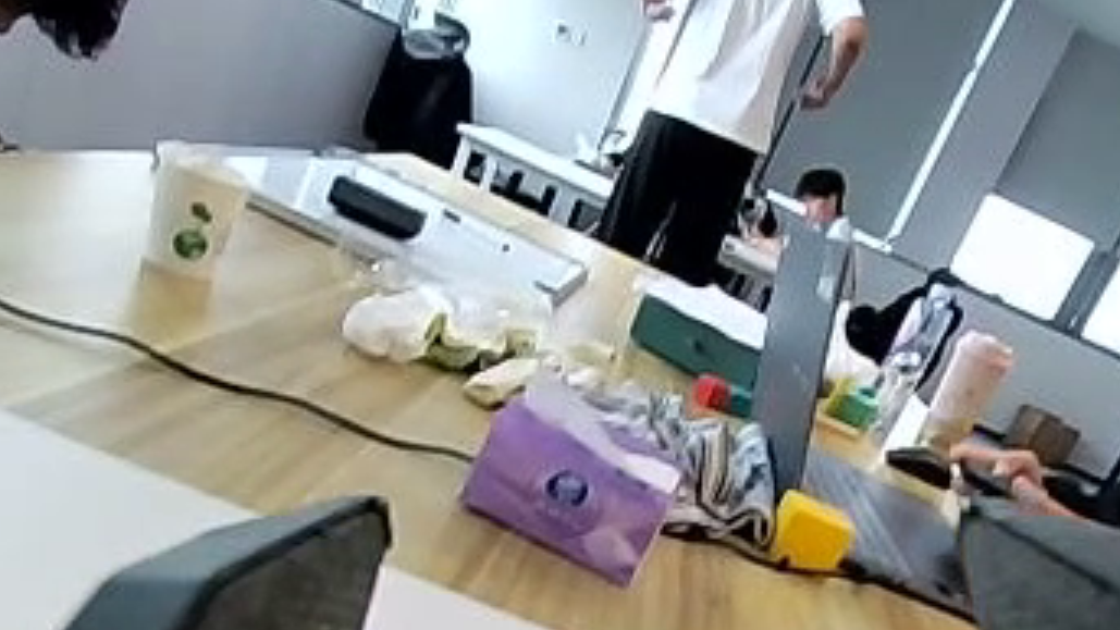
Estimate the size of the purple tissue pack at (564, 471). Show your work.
Physical size ≈ 10.3 cm
Opposite edges: (491, 434), (660, 521)
Size in pixels = sqrt((660 - 491)^2 + (521 - 434)^2) = 190 px
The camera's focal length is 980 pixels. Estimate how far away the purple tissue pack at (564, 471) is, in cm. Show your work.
Depth = focal length * physical size / size in pixels = 980 * 10.3 / 190 = 53.1 cm
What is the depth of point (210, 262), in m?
0.67
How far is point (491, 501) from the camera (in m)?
0.53
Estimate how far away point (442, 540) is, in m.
0.48
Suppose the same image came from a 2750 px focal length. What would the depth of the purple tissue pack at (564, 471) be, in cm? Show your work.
Depth = focal length * physical size / size in pixels = 2750 * 10.3 / 190 = 149.1 cm
